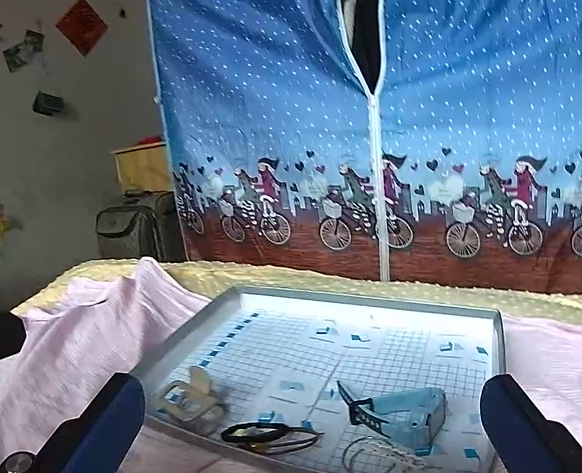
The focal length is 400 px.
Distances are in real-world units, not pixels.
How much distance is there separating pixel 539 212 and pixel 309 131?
2.163ft

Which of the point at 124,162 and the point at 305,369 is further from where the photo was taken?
the point at 124,162

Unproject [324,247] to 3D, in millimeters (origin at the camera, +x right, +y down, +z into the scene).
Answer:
(100, 32, 1193)

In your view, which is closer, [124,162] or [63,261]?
[124,162]

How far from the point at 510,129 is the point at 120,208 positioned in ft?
4.593

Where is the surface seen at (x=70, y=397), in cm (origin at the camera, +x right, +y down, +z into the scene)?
(-23.8, 16.7, 35.9)

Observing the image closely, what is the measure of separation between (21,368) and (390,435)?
0.403m

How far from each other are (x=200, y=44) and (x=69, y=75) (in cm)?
147.6

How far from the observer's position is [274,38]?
108.2cm

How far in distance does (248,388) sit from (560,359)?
0.328m

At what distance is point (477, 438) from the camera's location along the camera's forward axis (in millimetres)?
278

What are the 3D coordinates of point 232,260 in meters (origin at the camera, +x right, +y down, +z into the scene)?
(-0.200, 0.080, 1.361)

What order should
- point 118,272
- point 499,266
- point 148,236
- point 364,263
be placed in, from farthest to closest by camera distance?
1. point 148,236
2. point 364,263
3. point 499,266
4. point 118,272

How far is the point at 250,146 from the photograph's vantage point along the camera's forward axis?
1203 millimetres

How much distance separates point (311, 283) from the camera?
64.6 cm

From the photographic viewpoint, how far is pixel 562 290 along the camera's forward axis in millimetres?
920

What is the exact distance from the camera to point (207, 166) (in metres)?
1.303

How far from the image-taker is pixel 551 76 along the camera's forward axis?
772 millimetres

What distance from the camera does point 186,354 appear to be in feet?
1.479

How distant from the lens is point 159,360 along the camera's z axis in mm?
418

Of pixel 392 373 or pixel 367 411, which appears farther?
pixel 392 373

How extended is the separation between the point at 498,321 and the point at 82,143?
2.493 metres

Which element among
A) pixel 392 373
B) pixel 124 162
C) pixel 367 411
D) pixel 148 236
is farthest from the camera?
pixel 124 162
